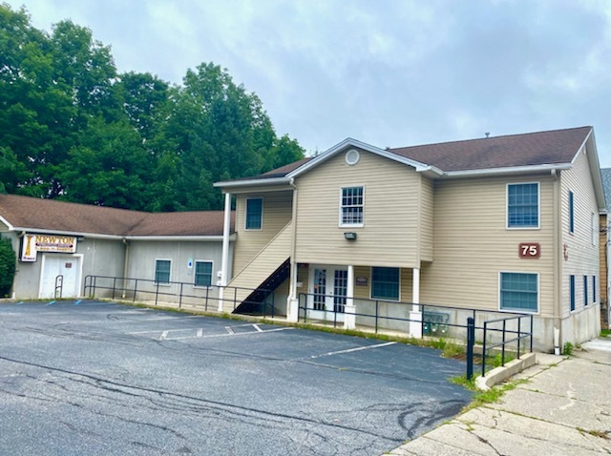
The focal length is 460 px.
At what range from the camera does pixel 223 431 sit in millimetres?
5105

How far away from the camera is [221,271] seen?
1889 cm

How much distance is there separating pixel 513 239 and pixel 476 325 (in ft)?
8.92

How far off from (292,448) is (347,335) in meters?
9.01

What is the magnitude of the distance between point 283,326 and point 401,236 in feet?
15.4

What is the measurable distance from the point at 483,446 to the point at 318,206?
450 inches

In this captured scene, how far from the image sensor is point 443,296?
48.0 ft

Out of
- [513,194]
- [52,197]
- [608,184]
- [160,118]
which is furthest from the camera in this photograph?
[160,118]

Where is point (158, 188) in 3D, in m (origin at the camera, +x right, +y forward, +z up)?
(-11.23, 35.31, 3.02)

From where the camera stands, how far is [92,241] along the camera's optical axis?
21672mm

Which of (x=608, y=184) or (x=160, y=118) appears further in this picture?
(x=160, y=118)

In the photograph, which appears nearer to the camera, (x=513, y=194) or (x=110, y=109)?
(x=513, y=194)

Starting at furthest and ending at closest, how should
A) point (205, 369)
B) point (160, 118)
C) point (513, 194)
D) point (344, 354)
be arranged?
point (160, 118), point (513, 194), point (344, 354), point (205, 369)

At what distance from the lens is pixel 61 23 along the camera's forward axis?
128ft

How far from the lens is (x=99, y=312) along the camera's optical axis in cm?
1611

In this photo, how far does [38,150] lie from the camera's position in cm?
3362

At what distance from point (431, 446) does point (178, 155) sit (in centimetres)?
3837

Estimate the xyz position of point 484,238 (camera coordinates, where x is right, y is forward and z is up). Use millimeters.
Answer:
(5421, 14047, -304)

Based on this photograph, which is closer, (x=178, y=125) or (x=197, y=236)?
(x=197, y=236)

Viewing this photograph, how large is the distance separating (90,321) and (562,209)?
14051 millimetres

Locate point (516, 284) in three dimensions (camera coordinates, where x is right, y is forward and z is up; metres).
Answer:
(6.08, 13.40, -1.64)

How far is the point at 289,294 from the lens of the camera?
17.1 metres

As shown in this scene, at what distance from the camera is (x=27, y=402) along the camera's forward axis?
5.84 m
